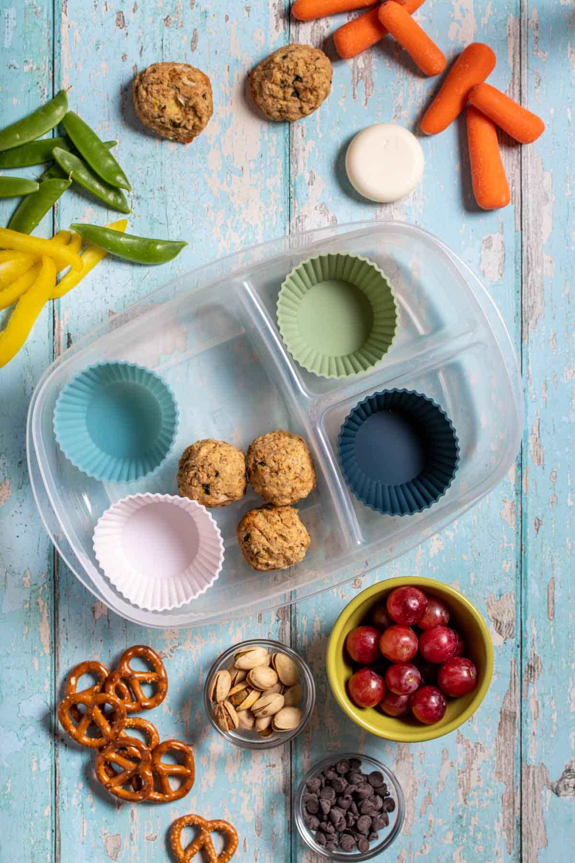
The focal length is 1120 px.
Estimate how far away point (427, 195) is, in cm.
63.7
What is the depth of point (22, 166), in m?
0.629
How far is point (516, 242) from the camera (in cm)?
64.1
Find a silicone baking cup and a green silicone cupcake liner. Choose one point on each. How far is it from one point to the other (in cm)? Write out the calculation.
Silicone baking cup: pixel (158, 550), depth ≈ 61.0 cm
Green silicone cupcake liner: pixel (337, 315), depth ≈ 62.0 cm
Difference across the image ≈ 16.1 cm
Depth difference = 62.0 − 61.0 = 1.0 cm
Distance = √(difference across the image² + depth difference²) = √(16.1² + 1.0²) = 16.1 cm
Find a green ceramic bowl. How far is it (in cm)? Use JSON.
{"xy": [472, 651], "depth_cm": 59.9}
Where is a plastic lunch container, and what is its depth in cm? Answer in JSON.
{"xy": [282, 394], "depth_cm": 62.1}
